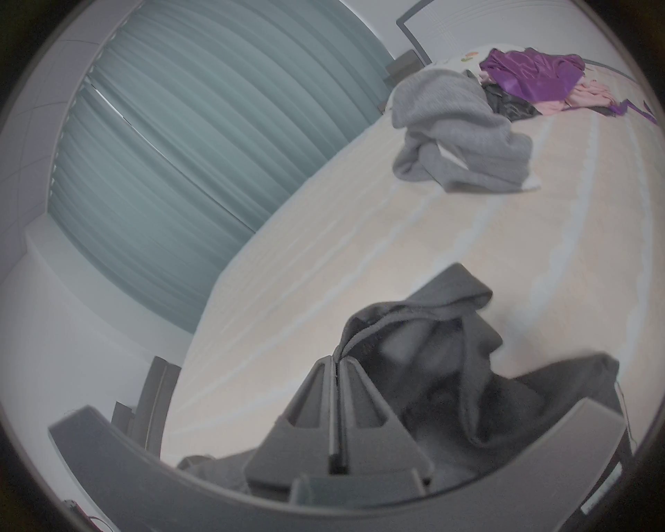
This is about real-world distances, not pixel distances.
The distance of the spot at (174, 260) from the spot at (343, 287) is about 181.7 cm.
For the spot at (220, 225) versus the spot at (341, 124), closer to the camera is the spot at (341, 124).
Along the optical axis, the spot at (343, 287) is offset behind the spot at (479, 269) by 9.6 cm.
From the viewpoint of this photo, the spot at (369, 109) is 103.2 cm away.
